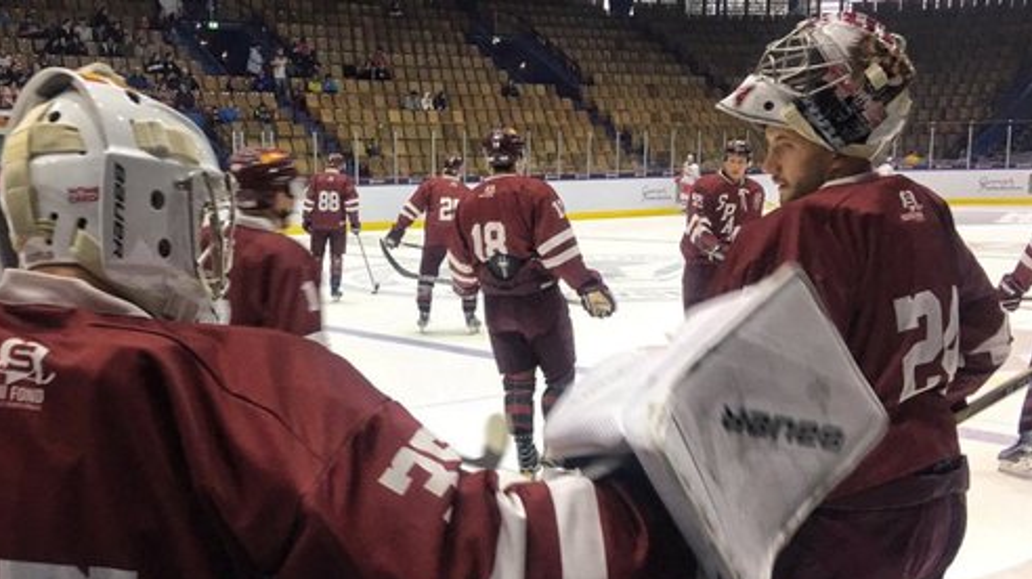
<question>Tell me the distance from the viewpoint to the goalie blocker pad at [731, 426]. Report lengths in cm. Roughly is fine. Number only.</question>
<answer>182</answer>
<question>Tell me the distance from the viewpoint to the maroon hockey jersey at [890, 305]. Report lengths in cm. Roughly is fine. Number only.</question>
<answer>300</answer>
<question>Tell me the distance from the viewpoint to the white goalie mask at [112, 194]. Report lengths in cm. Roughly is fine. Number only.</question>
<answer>216</answer>
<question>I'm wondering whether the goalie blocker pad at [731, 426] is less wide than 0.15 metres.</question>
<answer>no</answer>
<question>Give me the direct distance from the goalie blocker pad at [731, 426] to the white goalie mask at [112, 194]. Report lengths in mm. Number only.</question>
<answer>786</answer>
